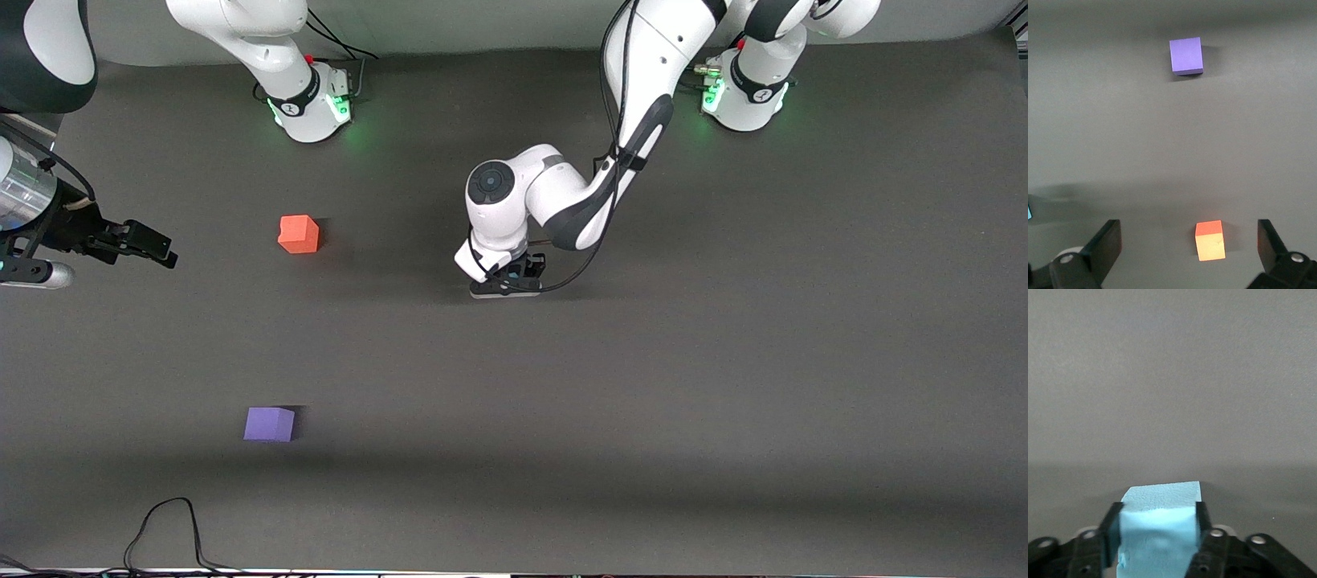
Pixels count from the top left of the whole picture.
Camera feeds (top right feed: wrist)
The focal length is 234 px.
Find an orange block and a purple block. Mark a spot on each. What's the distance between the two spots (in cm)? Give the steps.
Orange block: at (1209, 241), depth: about 51.4 cm
Purple block: at (1187, 56), depth: about 45.4 cm
Gap across the image: about 39.0 cm
Depth gap = 51.4 - 45.4 = 6.0 cm
Total distance = sqrt(gap across the image^2 + depth gap^2) = sqrt(39.0^2 + 6.0^2) = 39.5 cm
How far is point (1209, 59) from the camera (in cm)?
50.9
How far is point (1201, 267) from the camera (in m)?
0.59
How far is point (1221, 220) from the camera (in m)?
0.56
